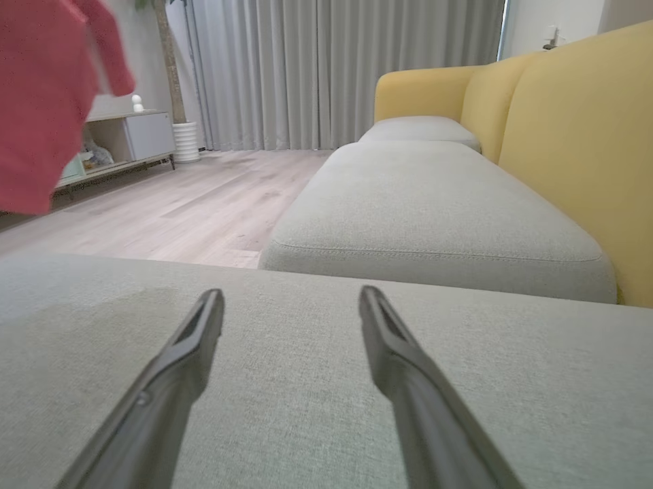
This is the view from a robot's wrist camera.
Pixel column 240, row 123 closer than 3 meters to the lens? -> No.
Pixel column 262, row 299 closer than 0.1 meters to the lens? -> No.
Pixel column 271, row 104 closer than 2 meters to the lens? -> No.
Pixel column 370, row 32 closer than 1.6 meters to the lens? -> No.
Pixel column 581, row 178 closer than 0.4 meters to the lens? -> No.
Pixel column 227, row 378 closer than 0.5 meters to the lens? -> Yes.
